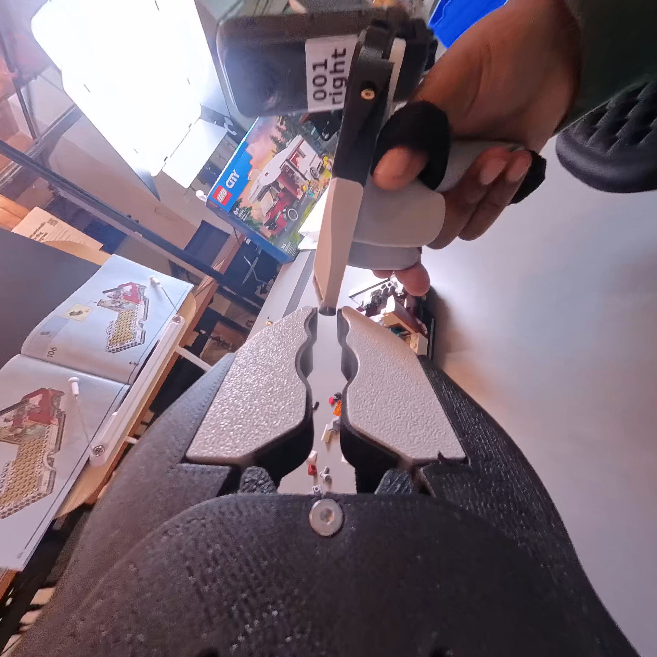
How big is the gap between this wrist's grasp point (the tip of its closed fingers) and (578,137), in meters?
0.24

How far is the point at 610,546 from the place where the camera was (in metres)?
0.12

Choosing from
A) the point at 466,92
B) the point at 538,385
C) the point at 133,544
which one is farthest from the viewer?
the point at 538,385

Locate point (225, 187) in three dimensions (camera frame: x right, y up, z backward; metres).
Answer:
(-0.215, 0.296, -0.577)

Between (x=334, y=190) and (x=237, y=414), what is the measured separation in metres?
0.10

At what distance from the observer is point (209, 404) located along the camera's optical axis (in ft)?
0.25

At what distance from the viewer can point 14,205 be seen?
190.9 cm

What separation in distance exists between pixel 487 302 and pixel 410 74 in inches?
6.44

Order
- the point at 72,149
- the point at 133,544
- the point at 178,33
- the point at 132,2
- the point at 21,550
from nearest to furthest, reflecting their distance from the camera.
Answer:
1. the point at 133,544
2. the point at 21,550
3. the point at 132,2
4. the point at 178,33
5. the point at 72,149

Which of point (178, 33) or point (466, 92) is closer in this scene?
point (466, 92)

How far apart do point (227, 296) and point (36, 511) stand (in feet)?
6.14

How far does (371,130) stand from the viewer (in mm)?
118

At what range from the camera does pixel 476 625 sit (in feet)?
0.13

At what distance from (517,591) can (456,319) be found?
0.21 metres

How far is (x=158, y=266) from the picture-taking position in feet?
13.27

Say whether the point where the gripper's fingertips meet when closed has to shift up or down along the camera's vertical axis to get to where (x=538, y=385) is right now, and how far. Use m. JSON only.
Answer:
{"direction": "down", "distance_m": 0.044}

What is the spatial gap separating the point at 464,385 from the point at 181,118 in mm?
779

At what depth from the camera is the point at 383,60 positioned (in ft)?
0.39

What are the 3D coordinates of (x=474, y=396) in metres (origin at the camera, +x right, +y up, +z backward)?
(0.102, -0.047, -0.192)

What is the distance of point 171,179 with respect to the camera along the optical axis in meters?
4.17

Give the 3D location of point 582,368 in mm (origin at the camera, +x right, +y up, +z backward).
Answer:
(143, -22, -155)

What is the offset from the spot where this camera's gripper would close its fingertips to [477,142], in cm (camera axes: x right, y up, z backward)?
(8.3, 9.4, -0.9)

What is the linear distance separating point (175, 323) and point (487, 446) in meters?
0.44

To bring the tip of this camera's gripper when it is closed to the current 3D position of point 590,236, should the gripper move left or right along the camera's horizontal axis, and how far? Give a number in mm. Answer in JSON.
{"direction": "right", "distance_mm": 177}

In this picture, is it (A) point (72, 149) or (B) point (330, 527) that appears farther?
(A) point (72, 149)

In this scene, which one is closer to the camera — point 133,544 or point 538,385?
point 133,544

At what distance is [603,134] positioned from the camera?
0.19m
